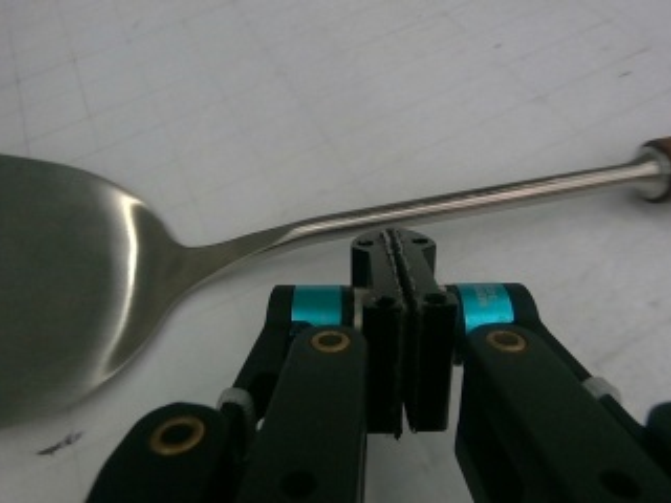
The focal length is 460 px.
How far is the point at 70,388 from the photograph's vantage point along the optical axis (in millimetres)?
119

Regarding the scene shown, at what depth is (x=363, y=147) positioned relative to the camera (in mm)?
150

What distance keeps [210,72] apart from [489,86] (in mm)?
106

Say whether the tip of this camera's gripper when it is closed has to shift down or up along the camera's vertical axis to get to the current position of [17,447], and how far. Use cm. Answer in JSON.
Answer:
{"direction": "down", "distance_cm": 4.1}

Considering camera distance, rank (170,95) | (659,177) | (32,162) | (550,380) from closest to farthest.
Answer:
(550,380), (659,177), (32,162), (170,95)

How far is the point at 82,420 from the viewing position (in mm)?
116

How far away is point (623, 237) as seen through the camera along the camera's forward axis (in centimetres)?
12.3

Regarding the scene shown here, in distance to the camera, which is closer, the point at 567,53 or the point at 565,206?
the point at 565,206

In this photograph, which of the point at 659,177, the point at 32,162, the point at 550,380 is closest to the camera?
the point at 550,380

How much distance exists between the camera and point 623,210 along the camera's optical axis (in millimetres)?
127

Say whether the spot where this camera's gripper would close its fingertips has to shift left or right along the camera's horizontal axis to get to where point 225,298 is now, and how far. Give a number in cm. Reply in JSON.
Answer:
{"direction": "left", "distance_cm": 4.1}

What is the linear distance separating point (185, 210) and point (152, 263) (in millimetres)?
21

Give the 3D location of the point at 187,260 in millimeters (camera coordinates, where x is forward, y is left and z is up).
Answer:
(133, 43, -3)

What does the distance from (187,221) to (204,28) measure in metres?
0.102

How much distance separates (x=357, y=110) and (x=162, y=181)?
0.071 metres

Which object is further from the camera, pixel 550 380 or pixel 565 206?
pixel 565 206

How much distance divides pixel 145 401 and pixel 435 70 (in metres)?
0.144

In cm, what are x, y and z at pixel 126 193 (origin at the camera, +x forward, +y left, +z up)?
(14.5, 6.6, 1.8)

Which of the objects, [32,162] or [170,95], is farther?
[170,95]

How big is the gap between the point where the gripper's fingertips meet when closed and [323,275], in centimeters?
1.8

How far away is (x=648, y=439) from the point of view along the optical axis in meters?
0.054

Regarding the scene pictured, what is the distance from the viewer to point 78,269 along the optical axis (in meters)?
0.133

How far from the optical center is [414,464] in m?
0.101

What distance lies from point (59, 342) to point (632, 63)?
203mm

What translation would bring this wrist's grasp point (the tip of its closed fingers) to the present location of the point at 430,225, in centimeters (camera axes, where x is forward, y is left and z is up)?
(2.0, -1.8, 1.6)

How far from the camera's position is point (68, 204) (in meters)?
0.142

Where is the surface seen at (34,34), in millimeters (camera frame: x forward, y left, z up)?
(206, 136, 99)
